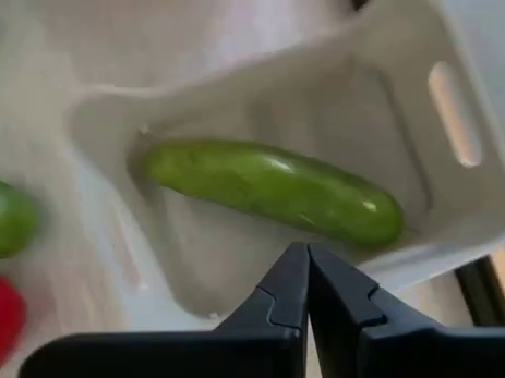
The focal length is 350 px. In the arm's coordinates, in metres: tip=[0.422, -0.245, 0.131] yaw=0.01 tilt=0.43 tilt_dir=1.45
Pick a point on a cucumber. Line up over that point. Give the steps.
Cucumber: pixel (274, 191)
Going straight down, the gripper lands at: (282, 238)
Gap right in the image: about -0.008 m
Gap up in the image: about 0.028 m
Image right, in the arm's axes = (cos(yaw), sin(yaw)) = (cos(0.01), sin(0.01)) = (1.000, 0.010)
Image up, in the arm's axes = (-sin(yaw), cos(yaw)) = (-0.010, 1.000)
Move = gap right * image right + gap up * image up = -0.008 * (1.000, 0.010) + 0.028 * (-0.010, 1.000) = (-0.008, 0.028) m
Target = tip + move = (0.422, -0.245) + (-0.008, 0.028) = (0.414, -0.217) m
Length of the move = sqrt((-0.008)^2 + 0.028^2) = 0.029 m
Lined up to begin with (within 0.02 m)? 0.029 >= 0.02, so no
